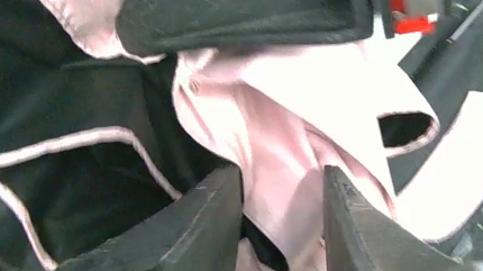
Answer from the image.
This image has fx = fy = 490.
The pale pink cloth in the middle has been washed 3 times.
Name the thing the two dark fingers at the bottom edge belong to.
A gripper
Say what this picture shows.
A close view of rumpled pink and black cloth with dark gripper fingers at the bottom and another dark object at the top.
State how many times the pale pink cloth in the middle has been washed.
3 times
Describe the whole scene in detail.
Crumpled pale pink fabric lies in the middle of the picture, with black fabric edged in light trim on the left. Two dark gripper fingers reach in from the bottom edge, and a dark object with a small red part beside it is at the top. The image is somewhat blurry.
